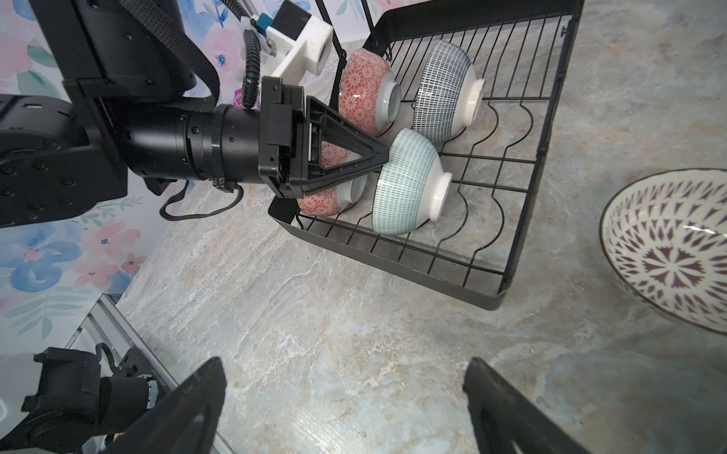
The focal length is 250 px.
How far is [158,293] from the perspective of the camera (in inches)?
19.08

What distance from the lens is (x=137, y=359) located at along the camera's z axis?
41.8 centimetres

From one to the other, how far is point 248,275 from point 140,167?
249 millimetres

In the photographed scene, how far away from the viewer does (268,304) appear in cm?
37.5

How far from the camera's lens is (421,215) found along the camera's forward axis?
263mm

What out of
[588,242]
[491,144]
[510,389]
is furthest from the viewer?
[491,144]

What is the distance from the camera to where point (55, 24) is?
13.6 centimetres

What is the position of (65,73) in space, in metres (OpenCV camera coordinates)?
(-0.164, -0.084, 0.148)

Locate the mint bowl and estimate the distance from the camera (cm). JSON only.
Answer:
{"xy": [409, 188], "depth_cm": 24.7}

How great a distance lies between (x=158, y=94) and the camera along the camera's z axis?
0.170 meters

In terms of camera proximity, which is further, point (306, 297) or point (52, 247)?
point (52, 247)

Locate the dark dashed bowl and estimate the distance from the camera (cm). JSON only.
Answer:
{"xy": [444, 94], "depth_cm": 28.1}

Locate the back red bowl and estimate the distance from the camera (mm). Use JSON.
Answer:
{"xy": [366, 90], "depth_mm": 331}

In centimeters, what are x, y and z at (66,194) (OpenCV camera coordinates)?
(-18.2, -2.0, 16.5)

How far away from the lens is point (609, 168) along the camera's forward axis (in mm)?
274

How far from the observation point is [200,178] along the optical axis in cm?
20.6

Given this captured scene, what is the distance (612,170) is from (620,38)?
0.666 ft

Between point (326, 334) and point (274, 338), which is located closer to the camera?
point (326, 334)

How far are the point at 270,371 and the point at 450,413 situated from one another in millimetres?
215

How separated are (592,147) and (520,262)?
156 mm
